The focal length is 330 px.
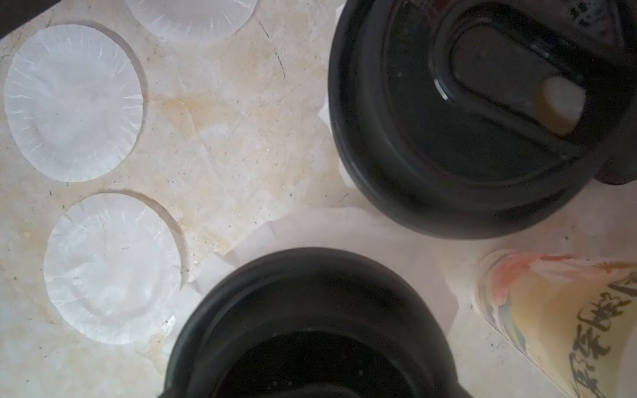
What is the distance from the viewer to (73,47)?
0.920 ft

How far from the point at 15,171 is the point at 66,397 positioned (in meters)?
0.19

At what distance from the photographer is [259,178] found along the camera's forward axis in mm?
278

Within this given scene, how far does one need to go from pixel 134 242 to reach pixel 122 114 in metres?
0.10

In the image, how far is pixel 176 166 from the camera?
0.916ft

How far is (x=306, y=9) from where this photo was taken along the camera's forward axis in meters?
0.28

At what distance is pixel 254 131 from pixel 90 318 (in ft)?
0.68

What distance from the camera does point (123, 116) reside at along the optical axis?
0.28 metres

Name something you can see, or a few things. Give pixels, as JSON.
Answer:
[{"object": "leak-proof paper", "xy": [347, 235]}, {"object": "black lid", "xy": [312, 346]}]

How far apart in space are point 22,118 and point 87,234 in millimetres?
106

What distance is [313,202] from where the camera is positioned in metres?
0.28

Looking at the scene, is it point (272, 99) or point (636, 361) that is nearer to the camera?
point (636, 361)

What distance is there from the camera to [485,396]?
10.62 inches

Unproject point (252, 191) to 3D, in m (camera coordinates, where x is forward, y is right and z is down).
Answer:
(0.278, -0.056, -0.005)

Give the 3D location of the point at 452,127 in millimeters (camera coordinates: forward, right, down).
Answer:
(94, 36, -18)

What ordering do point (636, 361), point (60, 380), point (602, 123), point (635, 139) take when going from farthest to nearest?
point (60, 380) → point (635, 139) → point (636, 361) → point (602, 123)

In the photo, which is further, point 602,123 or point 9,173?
point 9,173

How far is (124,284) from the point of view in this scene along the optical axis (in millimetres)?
275
